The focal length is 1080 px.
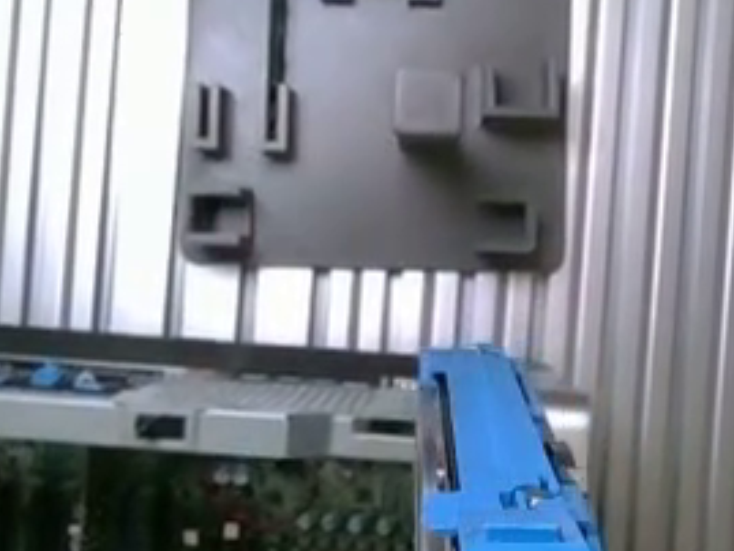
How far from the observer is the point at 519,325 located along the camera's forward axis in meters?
0.586

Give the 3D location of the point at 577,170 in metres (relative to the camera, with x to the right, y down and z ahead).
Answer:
(0.116, -0.058, 0.584)

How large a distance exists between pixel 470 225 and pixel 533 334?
0.069m

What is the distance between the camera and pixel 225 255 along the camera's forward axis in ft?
1.920

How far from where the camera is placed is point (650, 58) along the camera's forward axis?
1.910ft

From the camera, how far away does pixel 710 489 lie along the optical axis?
1.905 feet

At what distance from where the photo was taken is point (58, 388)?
449 millimetres

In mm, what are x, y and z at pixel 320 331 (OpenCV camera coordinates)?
(-25, 30, 591)

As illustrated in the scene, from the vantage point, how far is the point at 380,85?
0.581 m

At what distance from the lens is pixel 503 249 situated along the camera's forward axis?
21.39 inches

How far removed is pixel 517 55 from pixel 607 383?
18.5 centimetres

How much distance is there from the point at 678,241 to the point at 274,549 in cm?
27.4

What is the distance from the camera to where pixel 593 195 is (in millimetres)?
584

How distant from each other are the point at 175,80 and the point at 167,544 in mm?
249

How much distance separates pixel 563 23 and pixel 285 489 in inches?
11.49

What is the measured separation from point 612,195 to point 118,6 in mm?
290

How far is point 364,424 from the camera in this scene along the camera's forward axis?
0.433m

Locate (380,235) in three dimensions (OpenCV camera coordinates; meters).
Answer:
(0.008, -0.022, 0.583)
